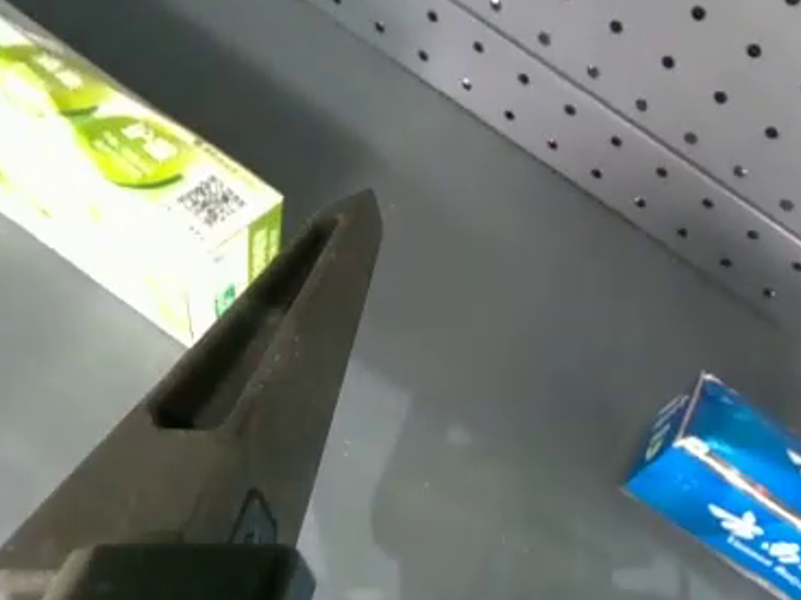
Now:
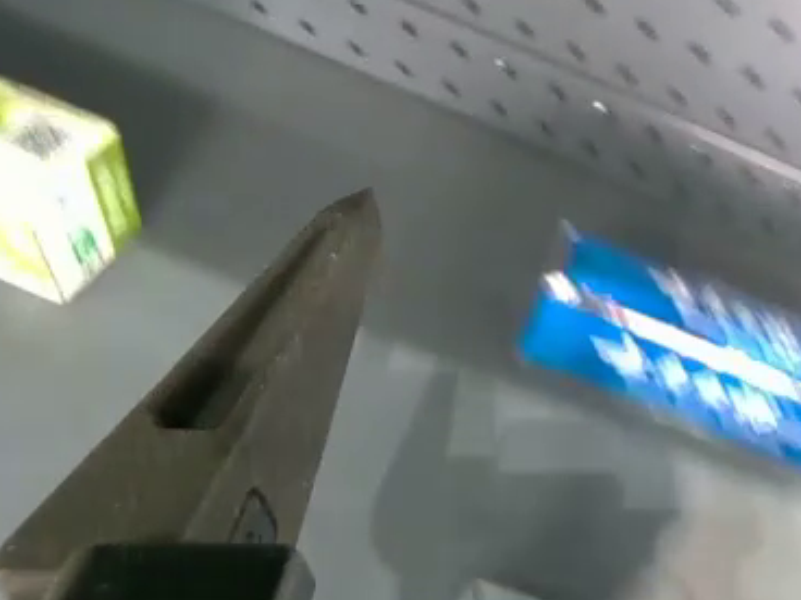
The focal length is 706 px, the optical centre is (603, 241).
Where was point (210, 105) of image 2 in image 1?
[360, 152]
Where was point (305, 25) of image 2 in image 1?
[467, 83]
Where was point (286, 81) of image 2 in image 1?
[436, 137]
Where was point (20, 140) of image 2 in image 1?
[192, 199]
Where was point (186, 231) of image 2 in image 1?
hidden
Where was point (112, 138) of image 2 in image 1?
[275, 204]
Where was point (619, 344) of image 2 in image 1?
[738, 518]
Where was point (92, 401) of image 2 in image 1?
hidden
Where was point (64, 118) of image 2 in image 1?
[236, 182]
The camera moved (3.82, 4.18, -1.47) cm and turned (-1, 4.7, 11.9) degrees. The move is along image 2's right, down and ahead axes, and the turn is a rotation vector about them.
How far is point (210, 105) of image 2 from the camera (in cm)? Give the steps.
In image 1: (360, 152)
Lens distortion: small
Corrected for the turn = (360, 152) rotated by (1, -4.7, -11.9) degrees = (278, 196)
Disparity in y = 196 − 105 = 91 px
Pixels from centre = 196 − 241 = -45 px
Depth = (focal length × move down − pixels from centre × move ahead) ÷ disparity = (706 × 4.18 − (-45) × (-1.47)) ÷ 91 = (2951.08 − 66.15) ÷ 91 = 2884.93 ÷ 91 = 31.7 cm
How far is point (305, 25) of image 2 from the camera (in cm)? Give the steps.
In image 1: (467, 83)
Lens distortion: small
Corrected for the turn = (467, 83) rotated by (1, -4.7, -11.9) degrees = (374, 105)
Disparity in y = 105 − 25 = 80 px
Pixels from centre = 105 − 241 = -136 px
Depth = (focal length × move down − pixels from centre × move ahead) ÷ disparity = (706 × 4.18 − (-136) × (-1.47)) ÷ 80 = (2951.08 − 199.92) ÷ 80 = 2751.16 ÷ 80 = 34.4 cm
